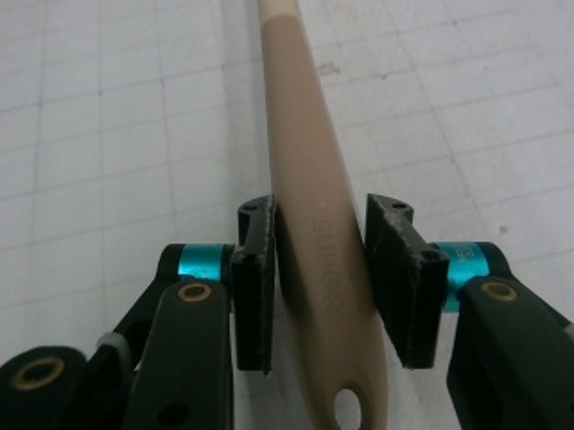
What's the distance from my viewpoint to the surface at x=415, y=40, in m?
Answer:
0.153
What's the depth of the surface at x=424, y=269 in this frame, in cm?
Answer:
6.9
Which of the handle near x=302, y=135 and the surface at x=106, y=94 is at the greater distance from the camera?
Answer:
surface at x=106, y=94
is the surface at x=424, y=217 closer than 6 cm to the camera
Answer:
no
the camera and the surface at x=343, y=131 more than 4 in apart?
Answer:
yes
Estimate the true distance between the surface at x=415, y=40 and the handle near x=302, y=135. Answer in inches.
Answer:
3.2
